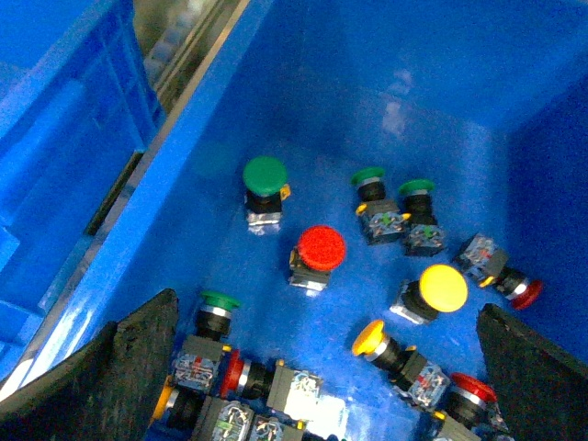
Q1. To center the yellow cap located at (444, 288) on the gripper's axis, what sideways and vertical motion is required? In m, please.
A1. right by 0.111m, then down by 0.118m

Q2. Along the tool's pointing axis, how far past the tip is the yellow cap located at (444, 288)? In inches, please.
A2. 5.8in

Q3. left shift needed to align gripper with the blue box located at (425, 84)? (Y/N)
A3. N

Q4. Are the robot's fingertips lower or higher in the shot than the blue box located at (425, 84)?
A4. lower

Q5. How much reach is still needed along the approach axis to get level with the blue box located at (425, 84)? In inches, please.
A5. 15.7in

